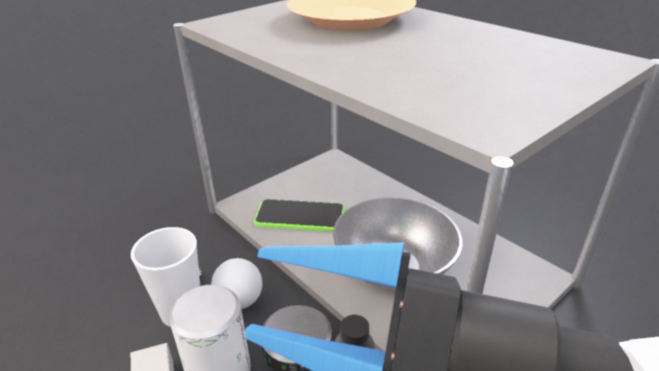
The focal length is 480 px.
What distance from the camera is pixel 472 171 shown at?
3.029ft

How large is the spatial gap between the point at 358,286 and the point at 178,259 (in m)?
0.24

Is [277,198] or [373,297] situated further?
[277,198]

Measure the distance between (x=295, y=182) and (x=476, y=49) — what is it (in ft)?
1.40

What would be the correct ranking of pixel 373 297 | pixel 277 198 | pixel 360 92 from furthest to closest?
pixel 277 198
pixel 373 297
pixel 360 92

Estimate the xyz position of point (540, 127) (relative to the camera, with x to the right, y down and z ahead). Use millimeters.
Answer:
(168, -46, 389)

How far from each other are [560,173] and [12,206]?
3.286 ft

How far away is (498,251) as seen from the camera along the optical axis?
2.355ft

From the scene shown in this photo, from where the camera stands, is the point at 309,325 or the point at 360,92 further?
the point at 309,325

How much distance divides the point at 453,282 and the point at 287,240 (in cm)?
44.8

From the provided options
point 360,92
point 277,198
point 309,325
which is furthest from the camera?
point 277,198

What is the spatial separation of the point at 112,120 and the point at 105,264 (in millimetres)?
520

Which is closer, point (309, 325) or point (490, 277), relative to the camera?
point (309, 325)

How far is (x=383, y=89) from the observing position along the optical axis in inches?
18.00

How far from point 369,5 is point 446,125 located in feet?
1.18

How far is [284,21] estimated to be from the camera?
656mm

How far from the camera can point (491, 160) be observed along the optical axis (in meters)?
0.35

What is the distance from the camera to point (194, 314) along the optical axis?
0.50 metres

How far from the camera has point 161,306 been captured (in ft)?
1.96

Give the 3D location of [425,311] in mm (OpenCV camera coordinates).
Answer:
(60, 79, 306)

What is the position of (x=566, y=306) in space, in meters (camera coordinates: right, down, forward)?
(0.313, 0.160, 0.646)

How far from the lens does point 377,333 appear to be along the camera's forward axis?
596 mm

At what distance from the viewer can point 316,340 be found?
347mm
